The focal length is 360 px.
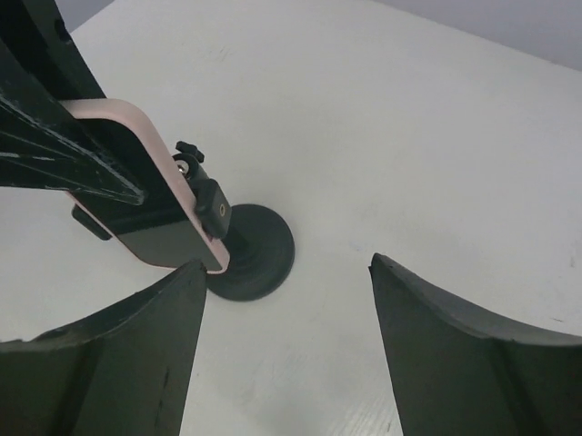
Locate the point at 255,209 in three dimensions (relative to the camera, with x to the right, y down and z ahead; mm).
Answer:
(-42, -16, 414)

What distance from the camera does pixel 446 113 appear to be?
0.47 meters

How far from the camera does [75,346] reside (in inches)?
2.53

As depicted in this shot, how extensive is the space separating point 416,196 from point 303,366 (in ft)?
0.77

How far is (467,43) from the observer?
1.739 ft

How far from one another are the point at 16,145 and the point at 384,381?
33.3cm

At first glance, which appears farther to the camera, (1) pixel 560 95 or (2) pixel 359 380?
(1) pixel 560 95

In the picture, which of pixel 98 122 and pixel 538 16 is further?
pixel 538 16

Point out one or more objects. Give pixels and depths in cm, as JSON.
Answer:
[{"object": "phone stand", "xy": [264, 250], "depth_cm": 38.7}]

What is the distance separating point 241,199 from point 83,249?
19.7 centimetres

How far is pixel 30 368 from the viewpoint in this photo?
0.05m

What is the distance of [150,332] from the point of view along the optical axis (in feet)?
0.30

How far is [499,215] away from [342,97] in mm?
256

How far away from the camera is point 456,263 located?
0.38 m

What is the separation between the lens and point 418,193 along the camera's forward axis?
424 mm

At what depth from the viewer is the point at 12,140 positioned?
155 millimetres

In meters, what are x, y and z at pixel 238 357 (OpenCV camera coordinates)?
(-0.053, 0.135, 0.354)

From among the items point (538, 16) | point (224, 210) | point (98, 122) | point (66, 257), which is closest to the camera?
point (98, 122)
